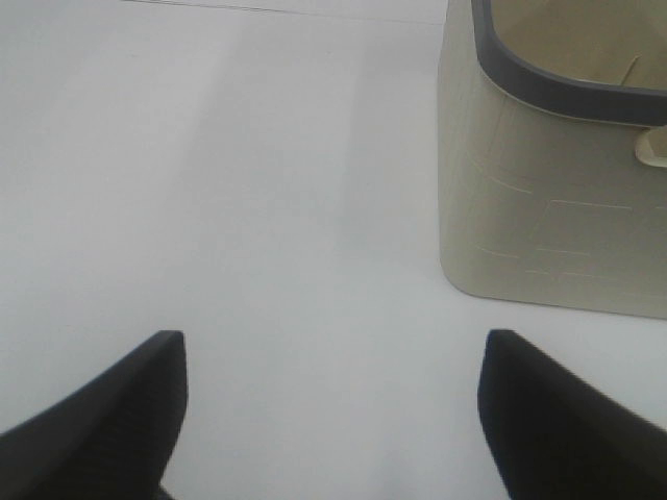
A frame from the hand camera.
Query: What's the fingertip-to-target distance if the target is the beige bin @ x=542, y=208? Tell me briefly.
Result: Distance from the fingertips to the beige bin @ x=542, y=208: 23.9 cm.
